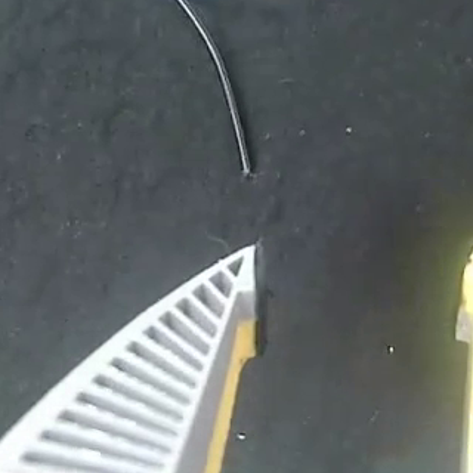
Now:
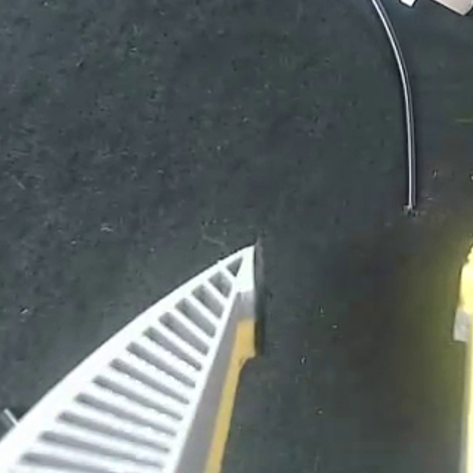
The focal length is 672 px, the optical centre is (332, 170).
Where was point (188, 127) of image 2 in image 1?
[24, 144]
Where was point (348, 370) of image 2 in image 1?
hidden
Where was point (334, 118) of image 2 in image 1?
[163, 105]
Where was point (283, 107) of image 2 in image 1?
[111, 105]
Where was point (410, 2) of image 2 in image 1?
out of view
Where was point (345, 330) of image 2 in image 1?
hidden
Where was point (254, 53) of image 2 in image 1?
[74, 60]
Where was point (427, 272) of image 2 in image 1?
[275, 227]
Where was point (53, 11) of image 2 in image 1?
out of view
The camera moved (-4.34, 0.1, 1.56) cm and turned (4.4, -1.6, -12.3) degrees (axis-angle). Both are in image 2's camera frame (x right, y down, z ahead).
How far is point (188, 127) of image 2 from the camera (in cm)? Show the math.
In image 1: (24, 144)
Lens distortion: small
Without the rotation = (24, 144) rotated by (-4.4, 1.6, 12.3) degrees = (54, 133)
Parallax in x = 54 - 188 = -134 px
Pixels from centre = 54 - 332 = -278 px
Depth = (focal length × move right - pixels from centre × move ahead) / parallax = (672 × (-4.34) - (-278) × 1.56) / (-134) = (-2916.48 - (-433.68)) / (-134) = -2482.8 / (-134) = 18.5 cm
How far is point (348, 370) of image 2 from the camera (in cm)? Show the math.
In image 1: hidden, so can't triangulate
Depth by eye ≈ 17.9 cm
